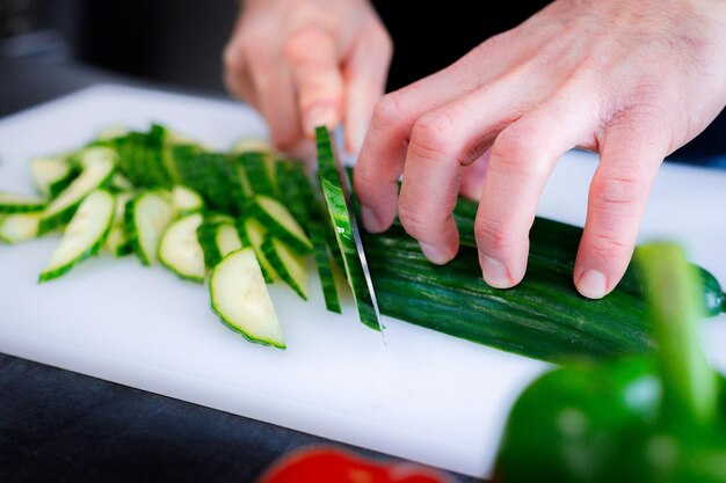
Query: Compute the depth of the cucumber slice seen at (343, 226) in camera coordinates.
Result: 29.9 centimeters
